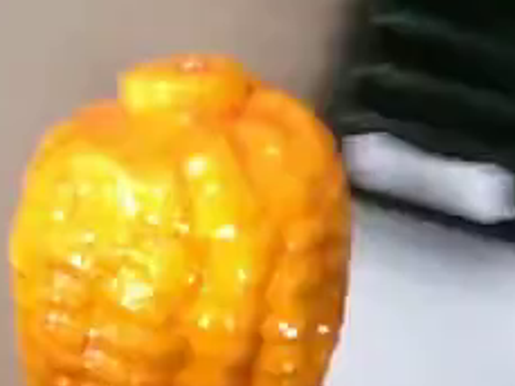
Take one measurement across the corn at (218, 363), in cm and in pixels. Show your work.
Physical span ≈ 4.5 cm
Edges: (21, 363), (327, 363)
Apparent span = 327 - 21 = 306 px
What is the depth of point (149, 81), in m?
0.130
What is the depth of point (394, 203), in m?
0.437
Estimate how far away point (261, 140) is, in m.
0.125
